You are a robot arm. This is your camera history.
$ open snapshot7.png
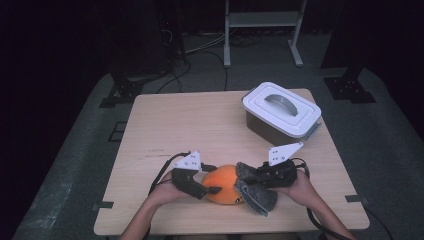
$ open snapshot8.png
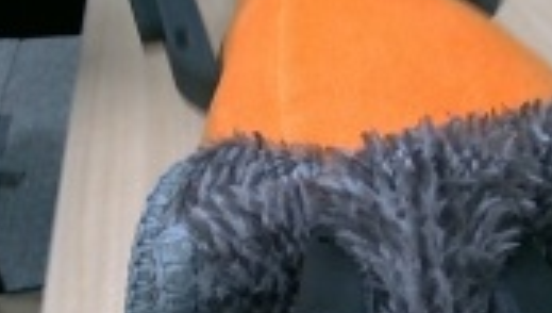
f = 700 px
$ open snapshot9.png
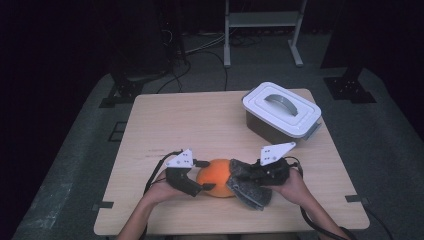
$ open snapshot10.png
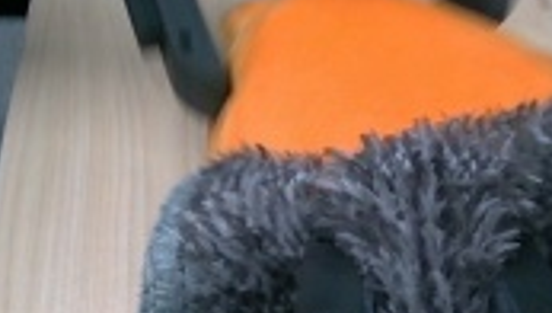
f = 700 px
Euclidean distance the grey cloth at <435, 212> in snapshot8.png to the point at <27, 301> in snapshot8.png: 0.344 m
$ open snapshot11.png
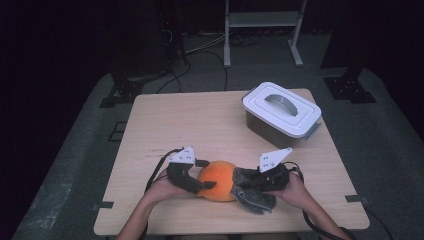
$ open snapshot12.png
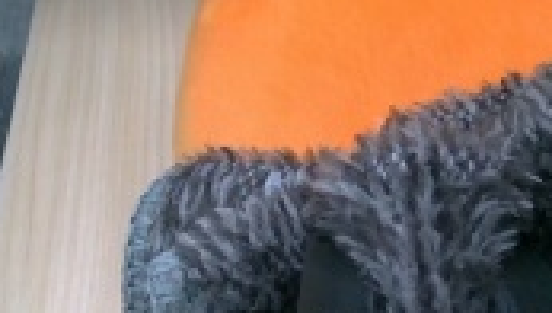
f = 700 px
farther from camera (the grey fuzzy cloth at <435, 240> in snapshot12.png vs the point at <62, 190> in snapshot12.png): the point at <62, 190> in snapshot12.png
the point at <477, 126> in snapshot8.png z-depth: 0.089 m
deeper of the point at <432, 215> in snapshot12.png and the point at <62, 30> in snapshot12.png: the point at <62, 30> in snapshot12.png
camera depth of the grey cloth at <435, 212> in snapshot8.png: 0.082 m
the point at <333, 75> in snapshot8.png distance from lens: 0.131 m
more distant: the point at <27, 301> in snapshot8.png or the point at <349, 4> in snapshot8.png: the point at <27, 301> in snapshot8.png
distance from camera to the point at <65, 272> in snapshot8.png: 0.264 m
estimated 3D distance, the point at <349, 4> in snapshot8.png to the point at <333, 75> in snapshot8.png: 0.030 m
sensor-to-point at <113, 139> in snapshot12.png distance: 0.251 m
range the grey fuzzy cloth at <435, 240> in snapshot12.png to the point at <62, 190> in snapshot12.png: 0.182 m
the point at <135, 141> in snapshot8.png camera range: 0.316 m
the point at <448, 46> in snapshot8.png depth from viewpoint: 0.138 m
